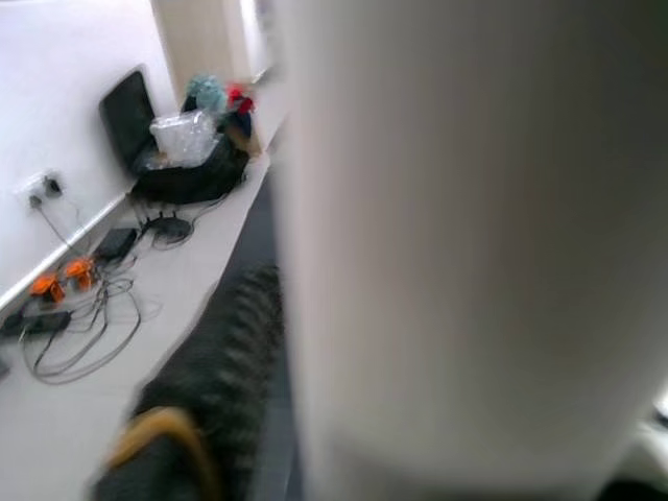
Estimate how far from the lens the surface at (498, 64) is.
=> about 45mm
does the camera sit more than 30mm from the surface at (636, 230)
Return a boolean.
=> true
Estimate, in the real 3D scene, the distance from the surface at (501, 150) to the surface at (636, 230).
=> about 19mm
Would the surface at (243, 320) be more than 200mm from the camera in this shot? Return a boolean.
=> false
